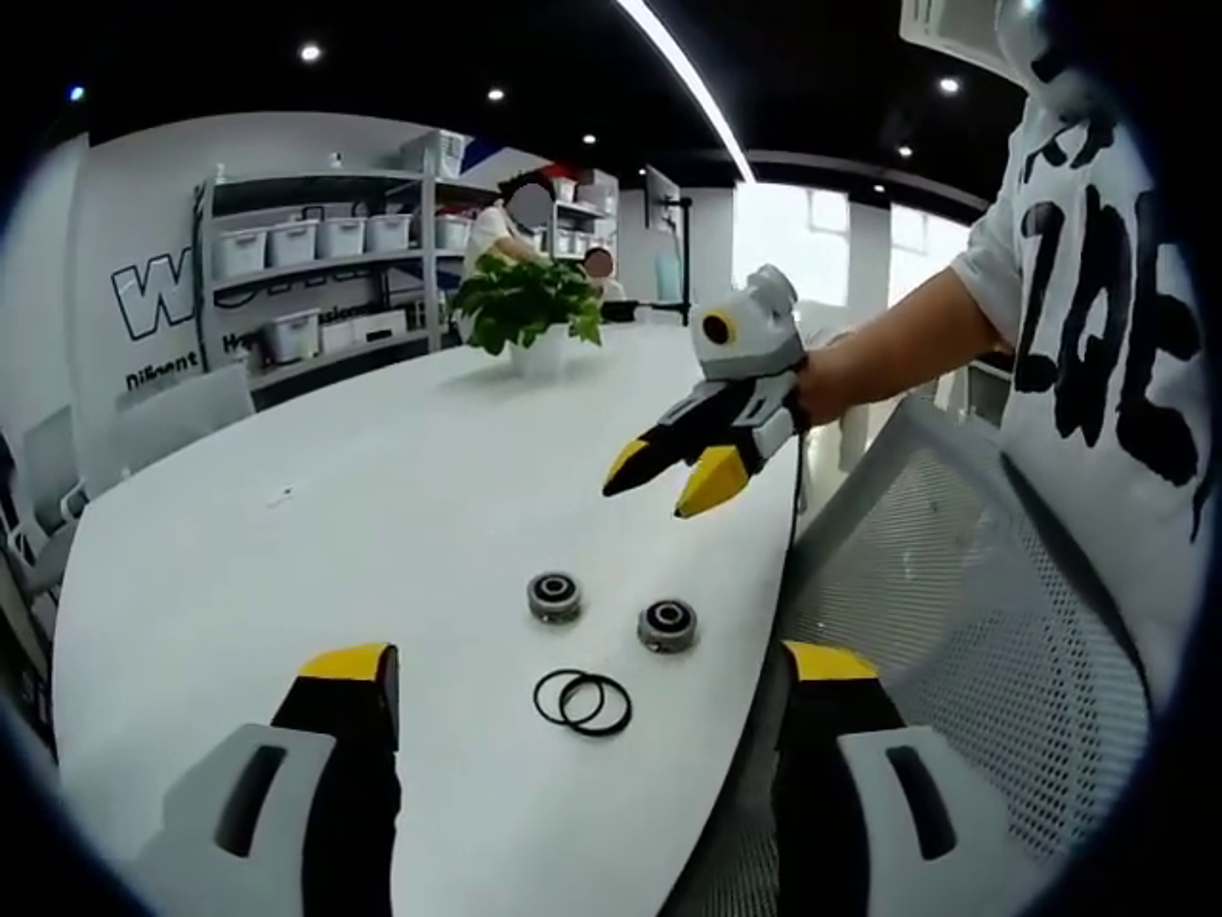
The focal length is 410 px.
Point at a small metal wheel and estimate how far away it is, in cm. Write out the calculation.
Location: (554, 593)
Edge pixels: (527, 597), (579, 597)
Apparent size = 579 - 527 = 52 px
Physical size ≈ 3.8 cm
Depth = focal length × physical size / apparent size = 410 × 3.8 / 52 = 30.0 cm
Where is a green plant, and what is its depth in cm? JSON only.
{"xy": [516, 300], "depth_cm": 83.4}
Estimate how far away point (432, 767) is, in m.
0.17
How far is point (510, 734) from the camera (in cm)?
20.1
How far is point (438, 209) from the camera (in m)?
2.55
